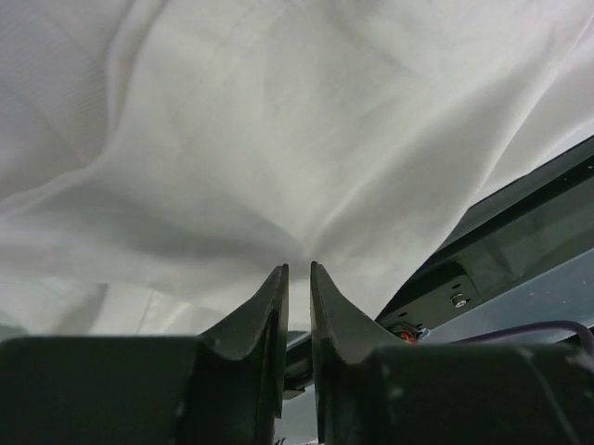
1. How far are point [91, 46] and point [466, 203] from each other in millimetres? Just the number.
144
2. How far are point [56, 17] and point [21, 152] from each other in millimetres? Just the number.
41
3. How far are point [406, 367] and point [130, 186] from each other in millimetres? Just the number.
105
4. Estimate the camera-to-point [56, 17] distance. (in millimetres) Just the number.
82
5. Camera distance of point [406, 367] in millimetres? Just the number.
32
